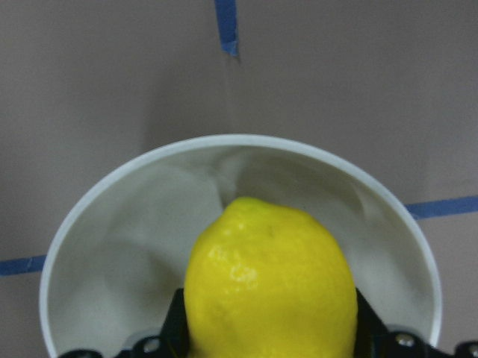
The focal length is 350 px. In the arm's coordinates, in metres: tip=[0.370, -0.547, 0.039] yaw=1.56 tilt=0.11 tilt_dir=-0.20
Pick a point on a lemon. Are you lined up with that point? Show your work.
Lemon: at (271, 283)
Going straight down, the gripper lands at: (262, 260)
Gap right in the image ≈ 0.001 m
Gap up in the image ≈ 0.028 m (measured in the arm's xy plane; from this camera angle, the point appears below the landing spot)
Image right, in the arm's axes = (cos(yaw), sin(yaw)) = (cos(1.56), sin(1.56)) = (0.011, 1.000)
Image up, in the arm's axes = (-sin(yaw), cos(yaw)) = (-1.000, 0.011)
Move = gap right × image right + gap up × image up = 0.001 × (0.011, 1.000) + 0.028 × (-1.000, 0.011) = (-0.028, 0.001) m
New position = tip + move = (0.370, -0.547) + (-0.028, 0.001) = (0.342, -0.546) m
Length of the move = √((-0.028)² + 0.001²) = 0.028 m
Lined up (within 0.02 m)? 0.028 ≥ 0.02, so no
